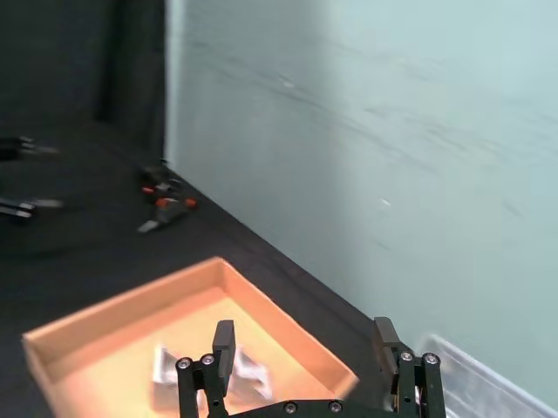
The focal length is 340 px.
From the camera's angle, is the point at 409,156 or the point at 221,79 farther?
the point at 221,79

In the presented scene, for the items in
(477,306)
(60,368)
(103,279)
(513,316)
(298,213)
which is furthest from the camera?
(298,213)

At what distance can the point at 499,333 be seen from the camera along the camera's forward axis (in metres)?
0.59

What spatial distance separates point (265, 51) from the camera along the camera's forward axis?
2.648ft

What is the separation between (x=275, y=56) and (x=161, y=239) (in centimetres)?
52.9

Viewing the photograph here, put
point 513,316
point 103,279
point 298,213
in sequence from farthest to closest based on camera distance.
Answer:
point 298,213
point 513,316
point 103,279

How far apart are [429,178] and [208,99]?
654 millimetres

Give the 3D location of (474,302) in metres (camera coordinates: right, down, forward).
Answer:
(0.352, 0.167, 0.610)

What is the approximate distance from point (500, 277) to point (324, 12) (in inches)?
23.29

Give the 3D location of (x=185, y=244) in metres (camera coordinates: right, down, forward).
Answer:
(-0.130, 0.049, 0.483)

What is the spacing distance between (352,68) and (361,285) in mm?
459

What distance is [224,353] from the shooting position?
140 mm

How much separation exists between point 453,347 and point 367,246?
379 millimetres

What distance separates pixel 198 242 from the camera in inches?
19.43

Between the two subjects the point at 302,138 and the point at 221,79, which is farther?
the point at 221,79

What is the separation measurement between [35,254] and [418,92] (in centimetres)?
62.0

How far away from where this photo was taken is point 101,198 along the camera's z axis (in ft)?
1.72

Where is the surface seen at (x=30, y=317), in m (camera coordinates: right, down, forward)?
(-0.240, 0.104, 0.329)

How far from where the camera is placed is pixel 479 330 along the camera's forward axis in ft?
2.02

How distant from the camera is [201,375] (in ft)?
0.44

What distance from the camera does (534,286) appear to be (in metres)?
0.54

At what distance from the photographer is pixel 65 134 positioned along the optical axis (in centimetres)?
68.9

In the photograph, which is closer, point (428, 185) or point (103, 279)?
point (103, 279)
